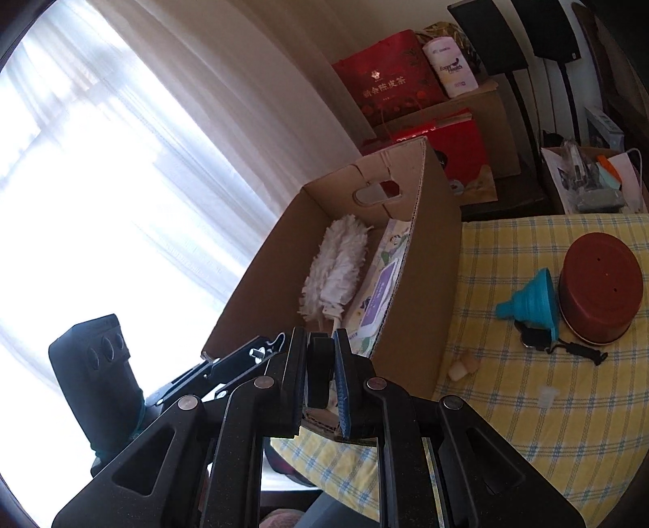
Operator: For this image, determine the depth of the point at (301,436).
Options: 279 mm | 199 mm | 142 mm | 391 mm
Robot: 279 mm
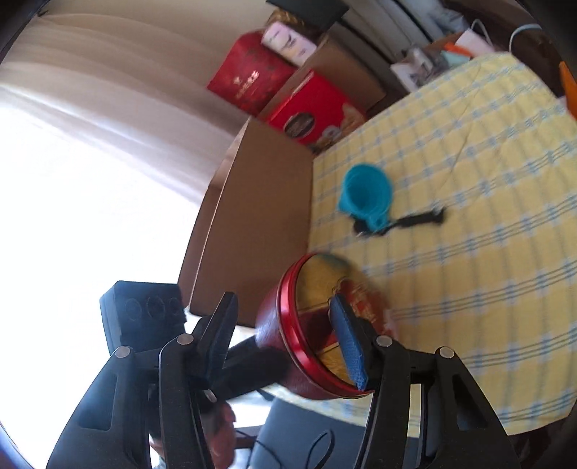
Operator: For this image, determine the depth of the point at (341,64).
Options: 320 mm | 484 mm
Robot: 484 mm
